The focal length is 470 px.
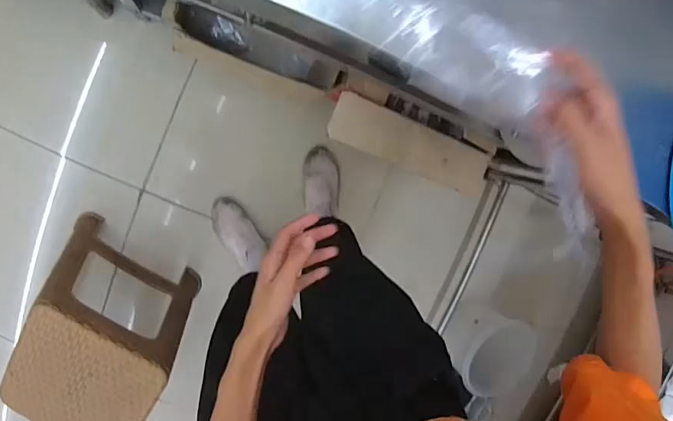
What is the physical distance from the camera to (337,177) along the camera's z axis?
1226 millimetres

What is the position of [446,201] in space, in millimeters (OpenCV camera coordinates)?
(297, -21, 1243)

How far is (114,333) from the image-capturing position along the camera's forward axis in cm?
77.4

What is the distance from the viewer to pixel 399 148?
91.7 centimetres

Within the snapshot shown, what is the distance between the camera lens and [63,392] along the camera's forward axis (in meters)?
0.74

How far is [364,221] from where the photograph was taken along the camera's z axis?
1.29 m

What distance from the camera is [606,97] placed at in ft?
0.92

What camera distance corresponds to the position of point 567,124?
11.28 inches

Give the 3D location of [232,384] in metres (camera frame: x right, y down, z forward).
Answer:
(-0.093, 0.163, 0.406)

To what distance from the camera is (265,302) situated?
0.43 m

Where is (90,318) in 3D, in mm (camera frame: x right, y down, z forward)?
(-440, 209, 756)

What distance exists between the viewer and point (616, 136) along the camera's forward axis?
0.28 m

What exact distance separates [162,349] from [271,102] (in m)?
0.71
